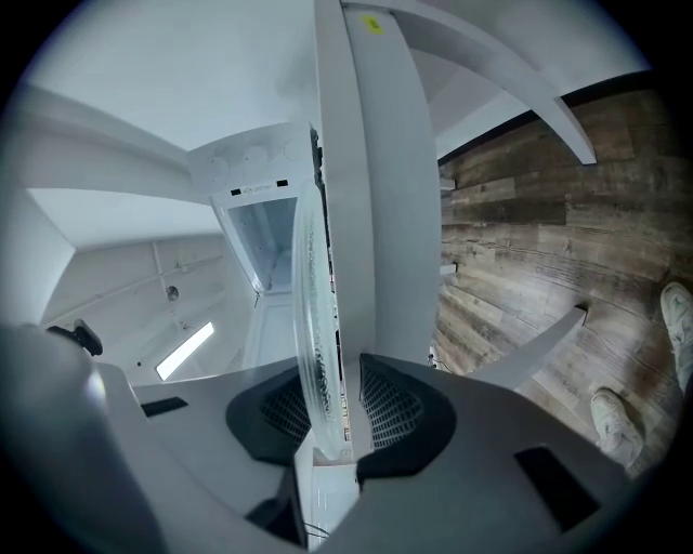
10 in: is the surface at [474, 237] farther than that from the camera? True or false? True
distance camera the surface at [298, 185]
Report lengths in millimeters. The surface at [298, 185] sits about 297 mm away.
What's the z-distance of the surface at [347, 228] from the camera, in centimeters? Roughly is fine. It's 9 cm away.
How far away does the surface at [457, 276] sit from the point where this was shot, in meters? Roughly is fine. It's about 0.93 m away.
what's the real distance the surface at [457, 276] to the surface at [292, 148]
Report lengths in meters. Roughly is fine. Best guess: 1.07 m.
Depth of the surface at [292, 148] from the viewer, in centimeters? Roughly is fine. The camera is 22 cm from the surface at [292, 148].
